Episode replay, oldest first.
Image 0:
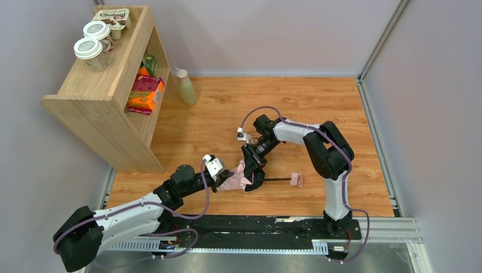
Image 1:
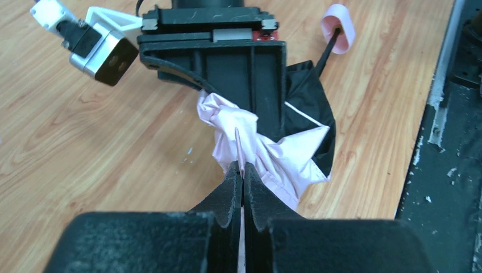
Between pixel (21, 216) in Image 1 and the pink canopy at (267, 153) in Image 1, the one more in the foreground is the pink canopy at (267, 153) in Image 1.
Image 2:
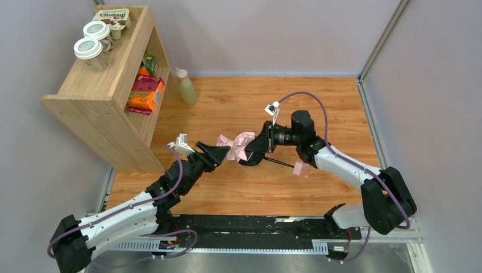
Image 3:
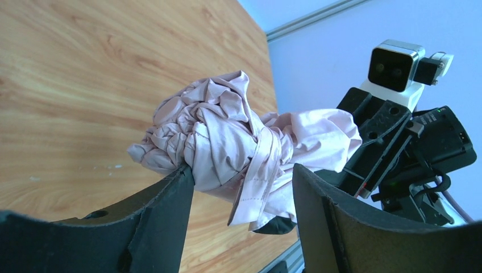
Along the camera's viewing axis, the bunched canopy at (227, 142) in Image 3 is 13.7 cm out.
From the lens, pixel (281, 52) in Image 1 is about 17.3 cm away.
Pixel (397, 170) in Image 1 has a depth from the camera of 25.3 cm.
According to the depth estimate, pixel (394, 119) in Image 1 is 28.2 cm from the camera.
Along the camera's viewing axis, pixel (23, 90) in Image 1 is 31.2 cm out.
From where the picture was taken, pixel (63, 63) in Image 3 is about 24.9 cm away.
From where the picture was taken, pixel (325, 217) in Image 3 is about 8.8 cm away.
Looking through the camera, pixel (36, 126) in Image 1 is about 28.6 cm away.
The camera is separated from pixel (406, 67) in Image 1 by 32.0 cm.
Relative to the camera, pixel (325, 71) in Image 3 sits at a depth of 82.4 cm.
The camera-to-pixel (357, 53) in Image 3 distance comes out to 78.1 cm.
